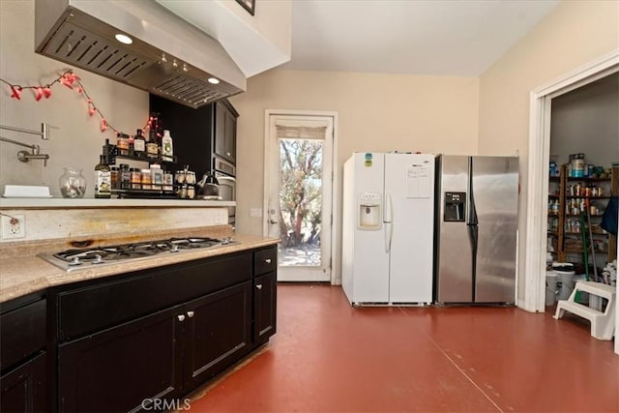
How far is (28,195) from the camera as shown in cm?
144

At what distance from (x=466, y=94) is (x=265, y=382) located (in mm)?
4429

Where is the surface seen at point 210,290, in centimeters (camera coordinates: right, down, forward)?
(-58, 49, 170)

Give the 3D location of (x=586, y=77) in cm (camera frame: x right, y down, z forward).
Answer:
(245, -114, 256)

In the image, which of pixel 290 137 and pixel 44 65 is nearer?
pixel 44 65

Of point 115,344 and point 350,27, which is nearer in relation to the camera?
point 115,344

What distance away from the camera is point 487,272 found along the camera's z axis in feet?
10.8

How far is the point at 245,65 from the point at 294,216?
7.37 feet

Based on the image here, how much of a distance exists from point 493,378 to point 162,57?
9.22 ft

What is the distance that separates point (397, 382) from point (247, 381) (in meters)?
0.96

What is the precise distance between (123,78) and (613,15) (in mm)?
3669

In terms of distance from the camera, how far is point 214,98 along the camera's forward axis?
2135 millimetres

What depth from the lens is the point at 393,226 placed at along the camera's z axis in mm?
3312

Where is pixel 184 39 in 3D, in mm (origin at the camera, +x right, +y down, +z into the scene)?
(-690, -921, 1593)

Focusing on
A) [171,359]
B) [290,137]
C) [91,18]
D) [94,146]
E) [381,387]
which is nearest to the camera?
[91,18]

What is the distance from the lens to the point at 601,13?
94.8 inches

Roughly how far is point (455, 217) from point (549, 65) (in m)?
1.78

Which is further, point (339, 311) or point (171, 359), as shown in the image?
point (339, 311)

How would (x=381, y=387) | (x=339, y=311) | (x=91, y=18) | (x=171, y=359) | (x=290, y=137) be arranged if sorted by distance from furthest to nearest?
(x=290, y=137) > (x=339, y=311) > (x=381, y=387) > (x=171, y=359) > (x=91, y=18)

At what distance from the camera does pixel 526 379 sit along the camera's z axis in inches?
75.2

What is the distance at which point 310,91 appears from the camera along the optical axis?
408 centimetres

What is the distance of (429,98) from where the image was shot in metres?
4.16

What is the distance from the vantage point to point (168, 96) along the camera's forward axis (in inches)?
80.9
